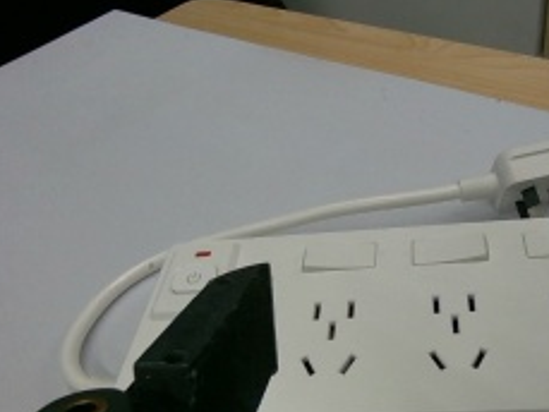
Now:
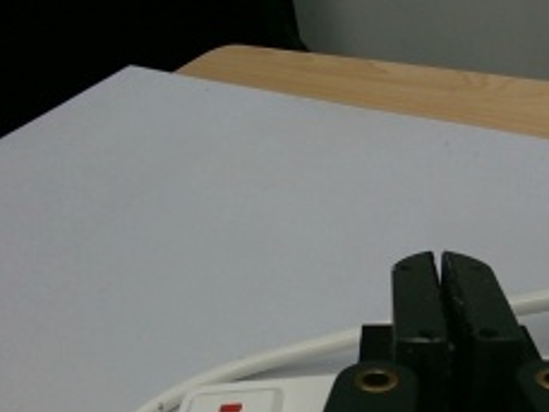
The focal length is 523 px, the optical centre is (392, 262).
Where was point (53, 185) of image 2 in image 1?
[51, 110]
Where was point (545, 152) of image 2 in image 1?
[458, 100]
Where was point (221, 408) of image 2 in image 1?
[197, 254]
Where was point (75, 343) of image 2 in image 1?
[80, 227]
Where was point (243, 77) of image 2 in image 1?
[218, 27]
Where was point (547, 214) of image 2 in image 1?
[450, 145]
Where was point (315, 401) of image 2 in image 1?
[261, 250]
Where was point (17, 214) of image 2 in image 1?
[21, 132]
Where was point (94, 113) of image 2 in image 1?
[84, 51]
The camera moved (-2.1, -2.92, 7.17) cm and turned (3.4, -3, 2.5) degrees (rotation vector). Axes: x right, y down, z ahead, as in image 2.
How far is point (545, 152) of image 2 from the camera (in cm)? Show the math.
Match in image 1: (458, 100)
Lens distortion: small
With the camera's turn undone = (458, 100) rotated by (-3.4, 3, -2.5) degrees = (478, 129)
Shift in x = 478 − 545 = -67 px
Pixels from centre = 478 − 392 = 86 px
Depth = (focal length × move right − pixels from centre × move ahead) / shift = (523 × (-2.1) − 86 × 7.17) / (-67) = (-1098.3 − 616.62) / (-67) = -1714.92 / (-67) = 25.6 cm
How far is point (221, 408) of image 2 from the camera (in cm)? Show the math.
Match in image 1: (197, 254)
Lens distortion: small
With the camera's turn undone = (197, 254) rotated by (-3.4, 3, -2.5) degrees = (228, 293)
Shift in y = 293 − 408 = -115 px
Pixels from centre = 293 − 262 = 31 px
Depth = (focal length × move down − pixels from centre × move ahead) / shift = (523 × (-2.92) − 31 × 7.17) / (-115) = (-1527.16 − 222.27) / (-115) = -1749.43 / (-115) = 15.2 cm
